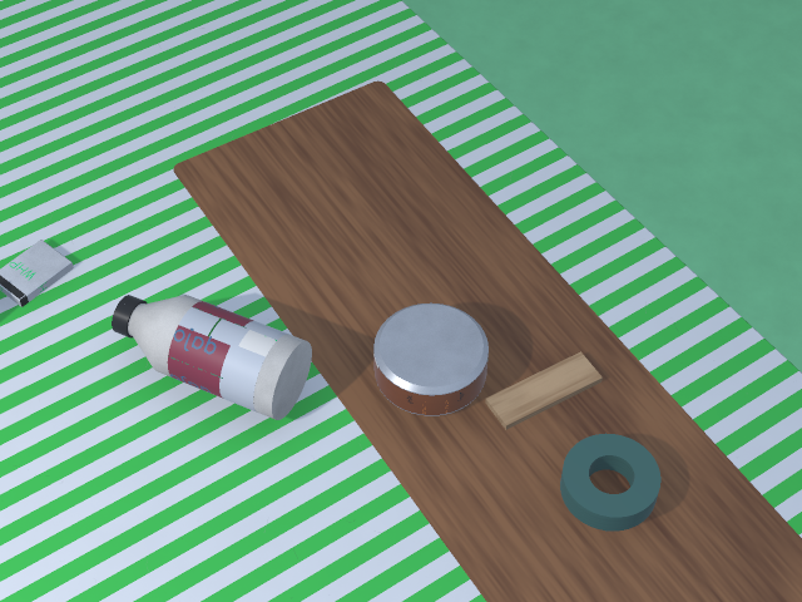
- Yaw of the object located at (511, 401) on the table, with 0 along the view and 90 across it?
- about 59 degrees
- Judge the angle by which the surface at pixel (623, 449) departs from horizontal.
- about 0 degrees
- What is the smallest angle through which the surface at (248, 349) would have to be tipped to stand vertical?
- about 77 degrees
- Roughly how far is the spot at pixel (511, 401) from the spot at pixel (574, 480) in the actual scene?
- about 9 cm
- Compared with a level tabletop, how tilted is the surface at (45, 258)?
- about 0 degrees
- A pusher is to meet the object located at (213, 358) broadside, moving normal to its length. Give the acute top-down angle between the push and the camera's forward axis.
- about 25 degrees
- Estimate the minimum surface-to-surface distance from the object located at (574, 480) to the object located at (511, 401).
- about 4 cm
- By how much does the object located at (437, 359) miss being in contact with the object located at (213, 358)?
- about 5 cm
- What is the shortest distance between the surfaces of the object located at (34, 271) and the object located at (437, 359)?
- about 26 cm
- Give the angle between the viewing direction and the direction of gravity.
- about 39 degrees
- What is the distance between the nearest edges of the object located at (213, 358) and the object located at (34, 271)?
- about 8 cm
